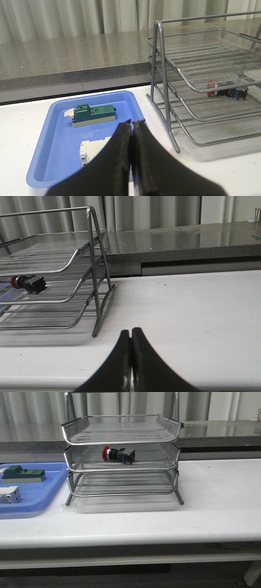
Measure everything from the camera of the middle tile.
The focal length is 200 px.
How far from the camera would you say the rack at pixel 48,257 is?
approximately 49.0cm
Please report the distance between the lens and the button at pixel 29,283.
approximately 43.9cm
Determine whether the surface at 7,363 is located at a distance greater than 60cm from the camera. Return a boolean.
false
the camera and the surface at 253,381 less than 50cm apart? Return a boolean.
true
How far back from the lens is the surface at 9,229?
approximately 133.9cm
